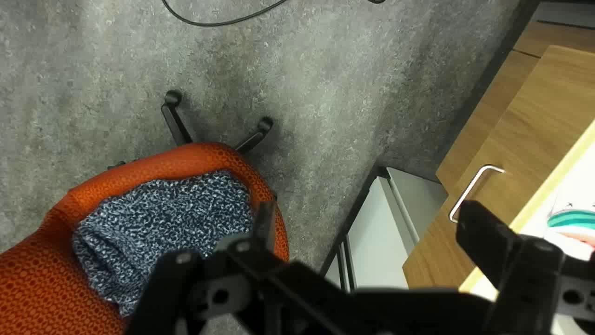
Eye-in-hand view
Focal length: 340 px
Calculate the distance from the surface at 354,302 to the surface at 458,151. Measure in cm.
Close to 118.5 cm.
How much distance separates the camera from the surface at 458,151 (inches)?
About 45.0 in.
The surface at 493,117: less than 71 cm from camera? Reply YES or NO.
NO
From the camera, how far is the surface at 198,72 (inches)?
Approximately 49.0 in.
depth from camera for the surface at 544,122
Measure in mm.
I'd estimate 448 mm.
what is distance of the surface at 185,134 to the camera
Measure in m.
1.239 m.
